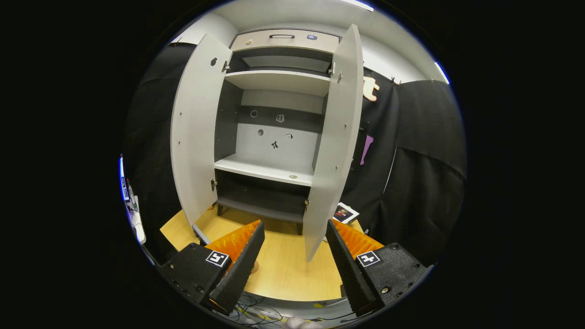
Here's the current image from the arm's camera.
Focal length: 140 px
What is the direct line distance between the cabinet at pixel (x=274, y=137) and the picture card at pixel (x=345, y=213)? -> approx. 64.3 cm
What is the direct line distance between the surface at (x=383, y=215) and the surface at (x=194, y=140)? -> approx. 159.2 cm
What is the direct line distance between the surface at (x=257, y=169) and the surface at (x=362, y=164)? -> approx. 89.5 cm
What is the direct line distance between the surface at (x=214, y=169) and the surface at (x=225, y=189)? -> approx. 18.8 cm
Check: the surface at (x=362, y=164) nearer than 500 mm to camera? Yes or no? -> no
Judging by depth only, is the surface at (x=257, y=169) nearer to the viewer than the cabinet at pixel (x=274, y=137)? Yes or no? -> yes
